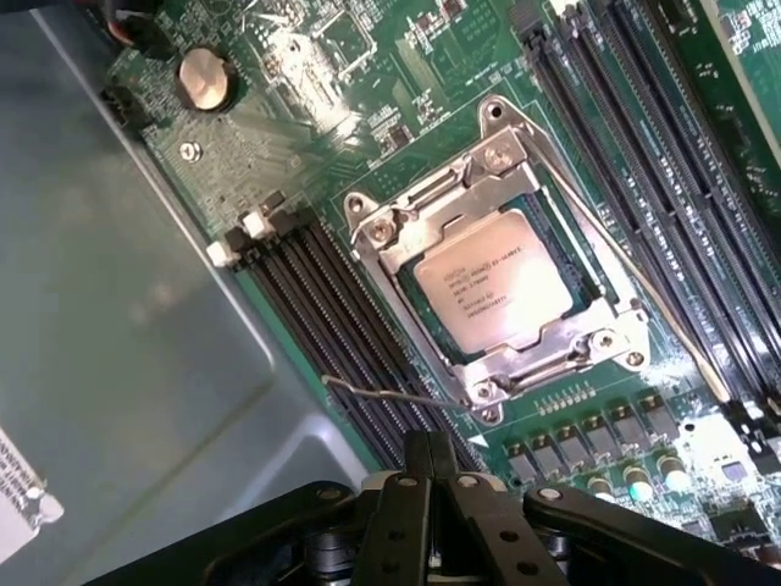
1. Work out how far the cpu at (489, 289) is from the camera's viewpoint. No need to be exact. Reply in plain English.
From where the picture was taken, the cpu at (489, 289) is about 0.16m away.
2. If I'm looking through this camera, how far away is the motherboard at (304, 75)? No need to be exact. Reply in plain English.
The motherboard at (304, 75) appears at a camera distance of 0.16m.
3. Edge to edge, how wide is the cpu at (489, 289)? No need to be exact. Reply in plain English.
The width across the cpu at (489, 289) works out to 0.04m.
